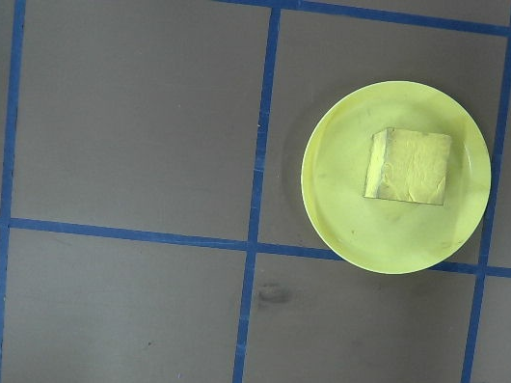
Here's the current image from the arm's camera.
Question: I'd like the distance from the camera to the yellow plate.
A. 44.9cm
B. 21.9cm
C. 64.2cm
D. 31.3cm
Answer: A

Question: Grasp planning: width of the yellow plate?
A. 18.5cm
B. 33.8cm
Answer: A

